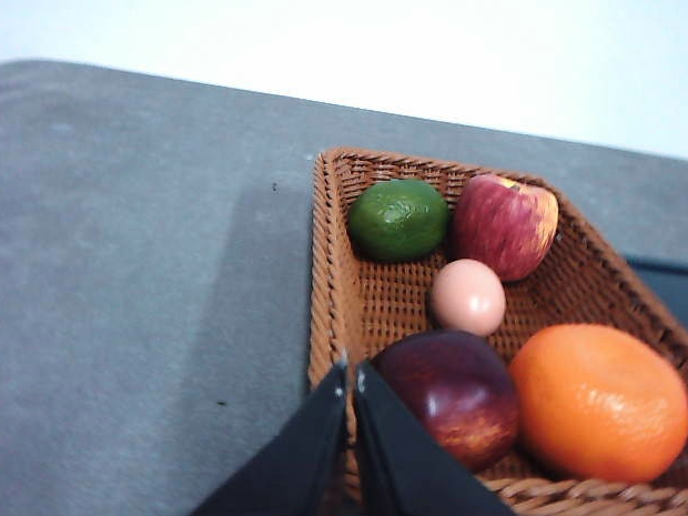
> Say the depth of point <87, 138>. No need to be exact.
49 centimeters
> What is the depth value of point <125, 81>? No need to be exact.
65 centimeters
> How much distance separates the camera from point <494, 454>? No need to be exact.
20 centimeters
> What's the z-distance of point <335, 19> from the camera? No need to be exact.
64 centimeters
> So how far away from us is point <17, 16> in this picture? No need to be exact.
63 centimeters
